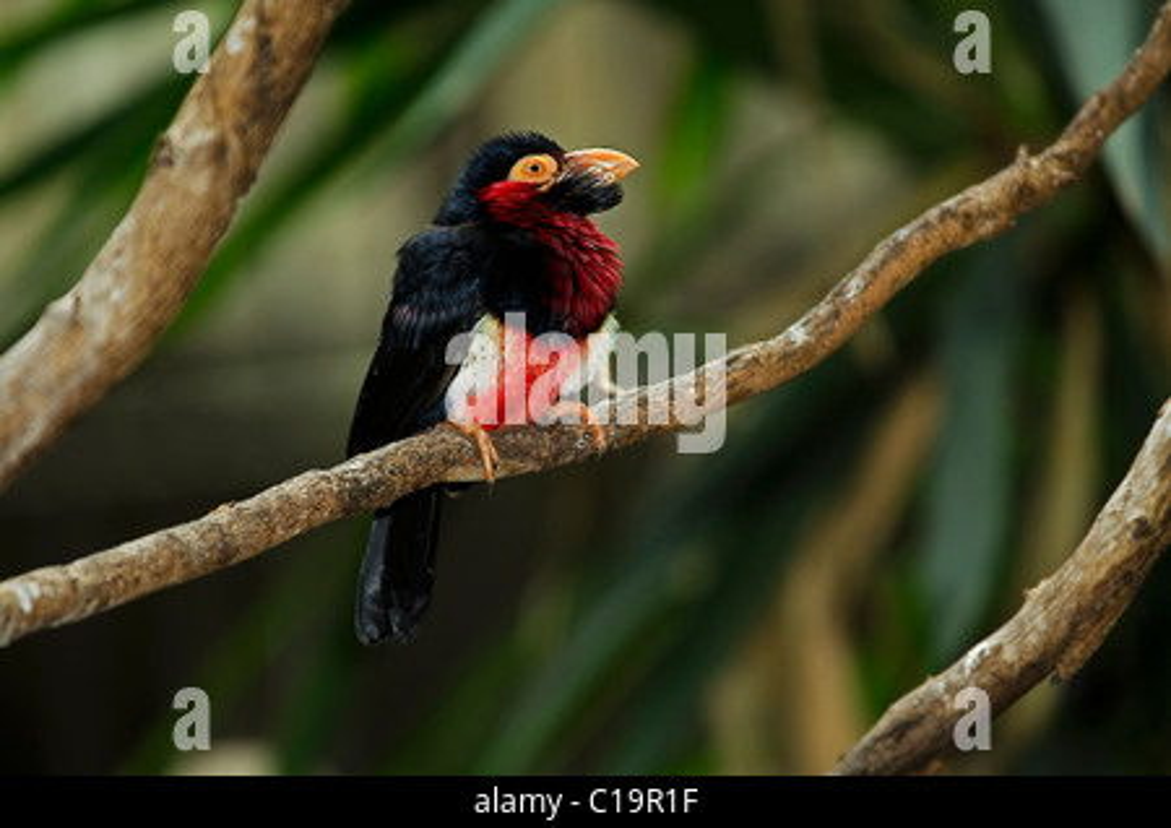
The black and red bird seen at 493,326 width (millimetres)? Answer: It's about 96 millimetres across.
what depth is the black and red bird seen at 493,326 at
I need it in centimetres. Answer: It's 112.1 centimetres away.
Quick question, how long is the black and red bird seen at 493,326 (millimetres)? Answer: Roughly 235 millimetres at its longest.
